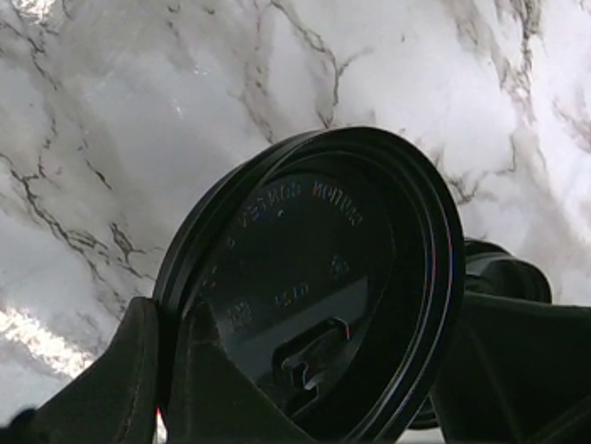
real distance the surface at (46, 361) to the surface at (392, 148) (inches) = 6
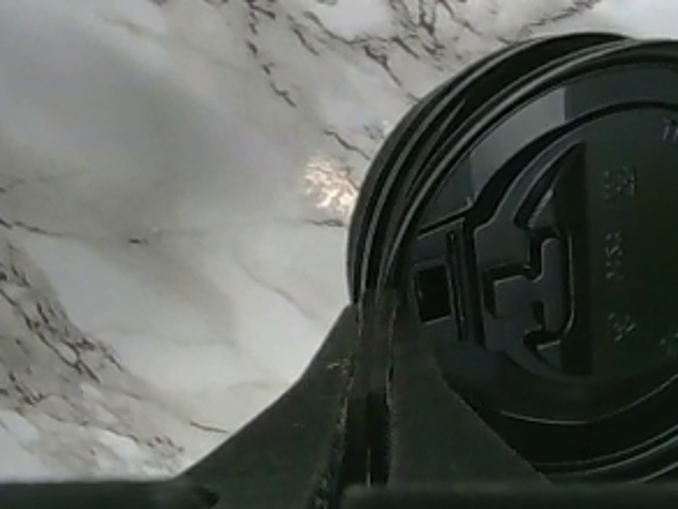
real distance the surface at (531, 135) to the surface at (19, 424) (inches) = 7
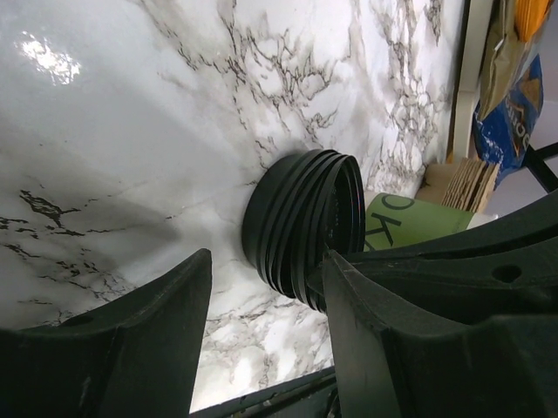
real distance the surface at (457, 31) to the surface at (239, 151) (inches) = 15
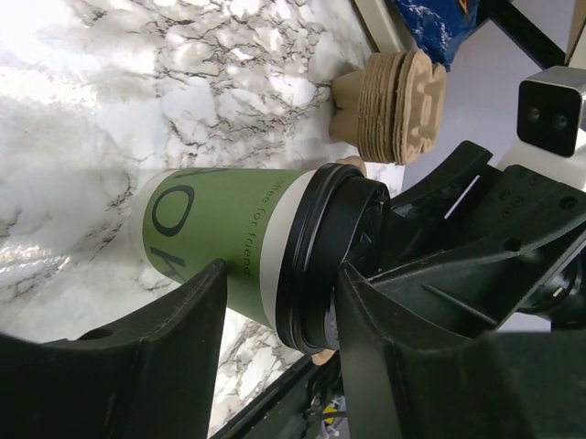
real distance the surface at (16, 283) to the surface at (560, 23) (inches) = 23
